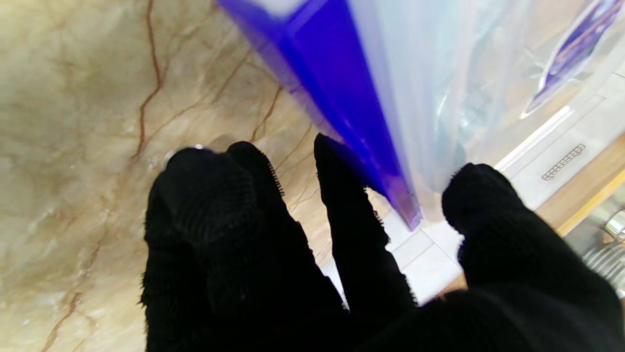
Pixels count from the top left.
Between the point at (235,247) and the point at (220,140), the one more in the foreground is the point at (235,247).
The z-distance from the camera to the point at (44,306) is 0.138 metres.
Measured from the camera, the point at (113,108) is 0.091 metres away.
